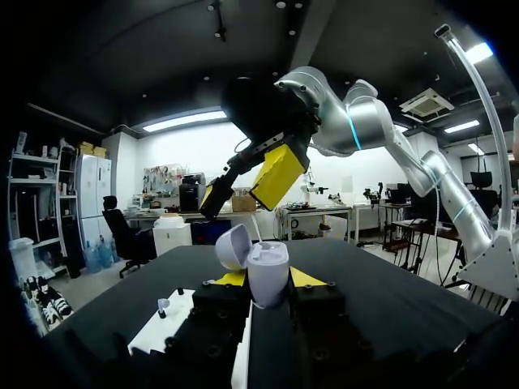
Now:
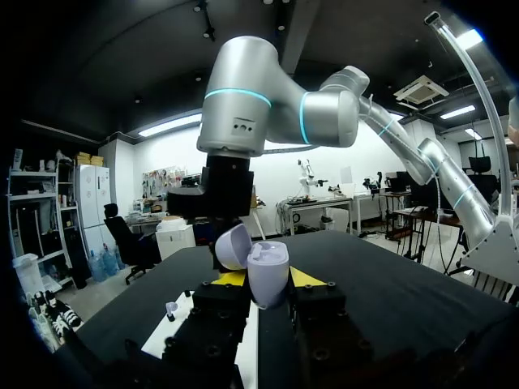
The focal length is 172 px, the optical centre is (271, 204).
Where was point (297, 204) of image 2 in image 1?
[296, 210]
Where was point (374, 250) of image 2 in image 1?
[372, 258]
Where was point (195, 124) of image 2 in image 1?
[199, 123]
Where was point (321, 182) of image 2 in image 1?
[322, 190]
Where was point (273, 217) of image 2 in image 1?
[271, 221]
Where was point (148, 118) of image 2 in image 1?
[154, 114]
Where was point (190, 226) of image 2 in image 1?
[188, 225]
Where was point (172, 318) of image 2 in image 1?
[163, 315]
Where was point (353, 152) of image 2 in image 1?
[356, 162]
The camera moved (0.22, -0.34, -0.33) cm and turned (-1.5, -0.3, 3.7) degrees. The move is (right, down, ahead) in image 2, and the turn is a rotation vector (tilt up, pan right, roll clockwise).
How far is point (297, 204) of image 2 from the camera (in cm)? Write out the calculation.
Same point in image 1: (296, 210)
Lens distortion: small
With the camera's turn undone = (296, 210) rotated by (1.5, 0.3, -3.7) degrees = (297, 204)
Shift in x = 297 - 297 = 0 px, too small to triangulate
Depth ≈ 224.2 cm
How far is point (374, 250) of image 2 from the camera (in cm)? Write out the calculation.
Same point in image 1: (372, 258)
Lens distortion: too large to triangulate
Depth ≈ 40.8 cm
